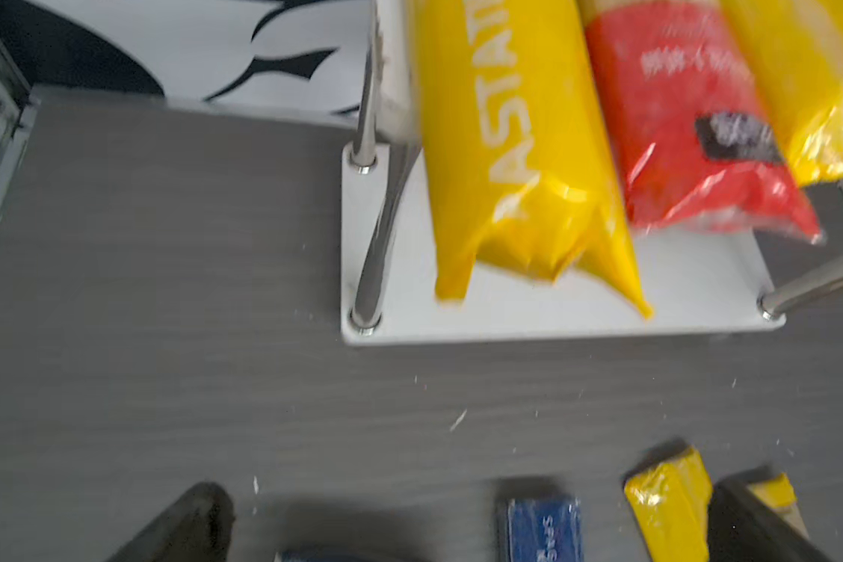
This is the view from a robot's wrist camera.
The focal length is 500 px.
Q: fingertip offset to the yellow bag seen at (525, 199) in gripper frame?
Right by 2.0 centimetres, up by 3.0 centimetres, forward by 7.2 centimetres.
